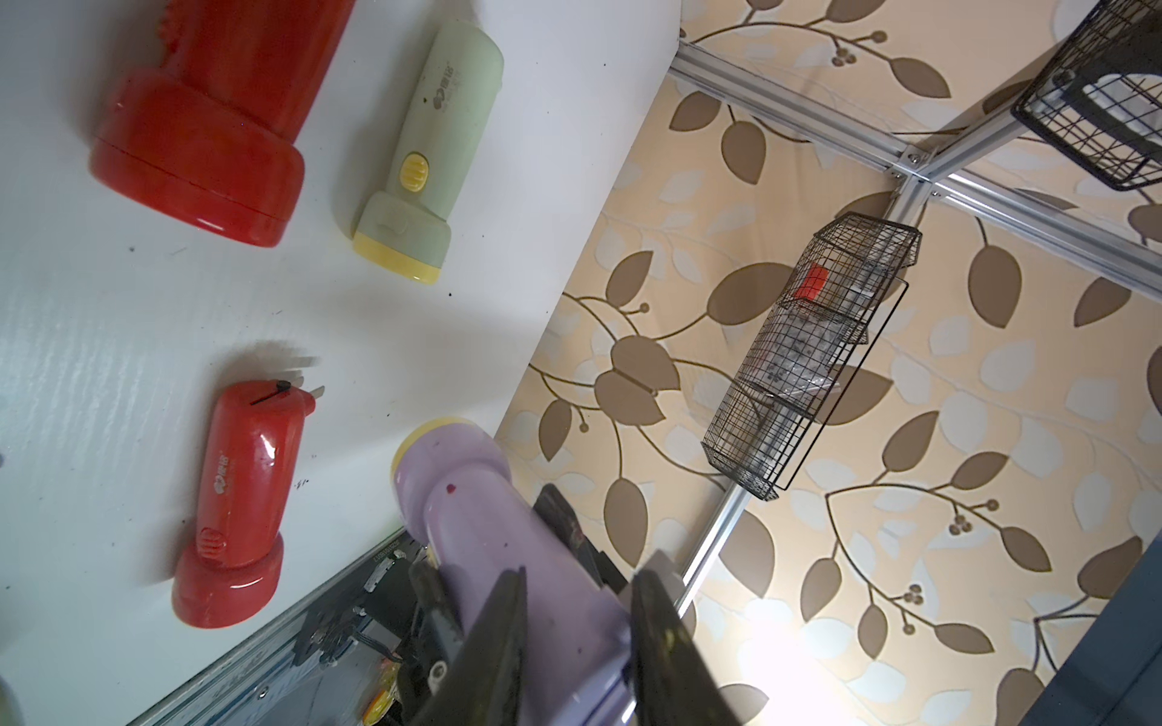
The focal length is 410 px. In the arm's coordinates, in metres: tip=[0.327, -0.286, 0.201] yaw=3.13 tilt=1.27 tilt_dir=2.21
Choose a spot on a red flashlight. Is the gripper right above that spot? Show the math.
Red flashlight: pixel (195, 152)
Where the gripper would land: (6, 253)
Gap right in the picture ≈ 0.047 m
Gap up in the picture ≈ 0.008 m
Picture right, in the arm's axes = (cos(yaw), sin(yaw)) = (cos(3.13), sin(3.13)) = (-1.000, 0.012)
Picture up, in the arm's axes = (-sin(yaw), cos(yaw)) = (-0.012, -1.000)
Move = gap right · picture right + gap up · picture up = 0.047 · (-1.000, 0.012) + 0.008 · (-0.012, -1.000) = (-0.047, -0.007) m
New position = tip + move = (0.327, -0.286) + (-0.047, -0.007) = (0.280, -0.293) m
Length of the move = √((-0.047)² + (-0.007)²) = 0.048 m
Lined up (within 0.02 m)? 0.048 ≥ 0.02, so no
